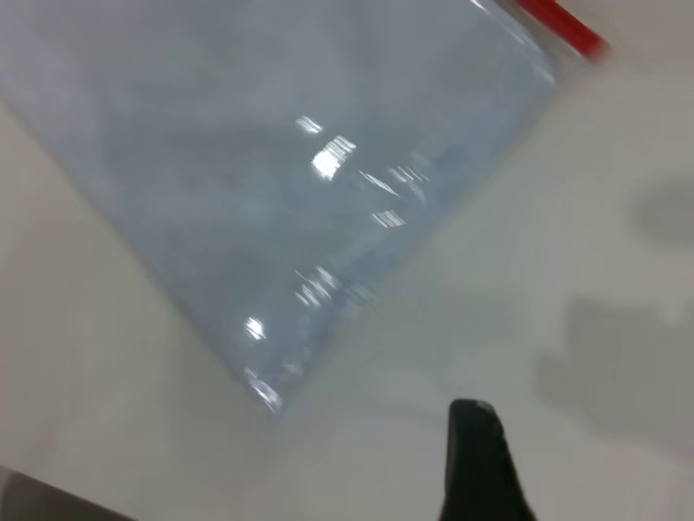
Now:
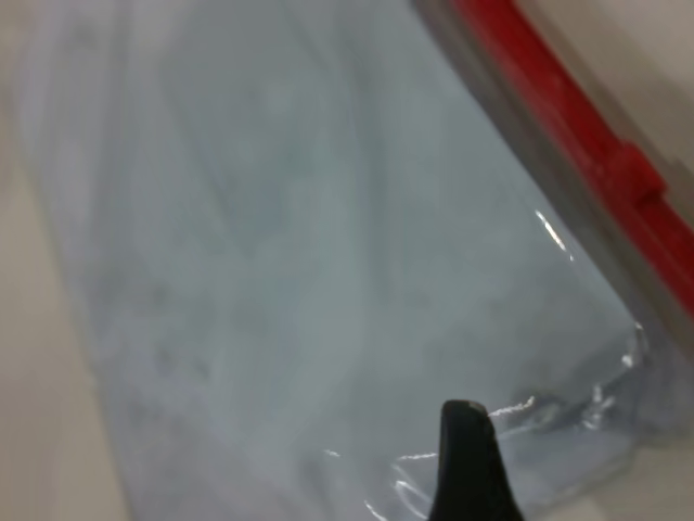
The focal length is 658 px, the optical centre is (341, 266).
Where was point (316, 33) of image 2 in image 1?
out of view
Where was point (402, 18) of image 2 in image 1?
out of view
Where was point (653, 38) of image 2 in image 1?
out of view
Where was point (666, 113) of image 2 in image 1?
out of view
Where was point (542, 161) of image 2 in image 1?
out of view
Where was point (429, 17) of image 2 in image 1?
out of view
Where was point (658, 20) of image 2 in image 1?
out of view
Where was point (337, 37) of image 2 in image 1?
out of view
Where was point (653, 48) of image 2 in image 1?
out of view
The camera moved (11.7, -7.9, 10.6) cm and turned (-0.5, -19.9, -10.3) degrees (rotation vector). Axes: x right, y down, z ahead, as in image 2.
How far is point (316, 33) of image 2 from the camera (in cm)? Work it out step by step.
Same point in image 1: out of view, so can't triangulate
Depth by eye ≈ 17.5 cm
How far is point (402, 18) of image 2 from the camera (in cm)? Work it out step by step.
Same point in image 1: out of view, so can't triangulate
Depth by eye ≈ 15.6 cm
